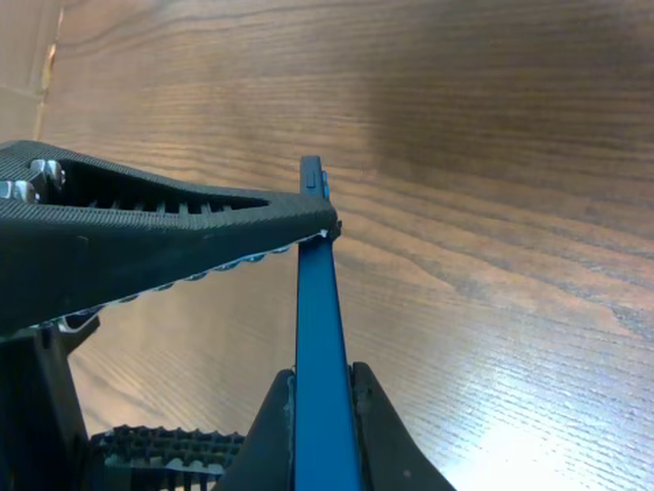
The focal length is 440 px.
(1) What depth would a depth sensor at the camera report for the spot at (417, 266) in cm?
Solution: 28.1cm
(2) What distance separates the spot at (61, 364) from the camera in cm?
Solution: 12.5cm
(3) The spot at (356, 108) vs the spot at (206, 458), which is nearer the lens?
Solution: the spot at (206, 458)
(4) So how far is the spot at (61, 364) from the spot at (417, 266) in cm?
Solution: 20.6cm
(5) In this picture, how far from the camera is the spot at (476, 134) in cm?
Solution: 26.7cm
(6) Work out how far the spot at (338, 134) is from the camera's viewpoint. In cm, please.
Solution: 32.6cm
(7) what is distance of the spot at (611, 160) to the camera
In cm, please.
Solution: 22.6cm
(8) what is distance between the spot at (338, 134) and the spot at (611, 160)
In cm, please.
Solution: 17.2cm
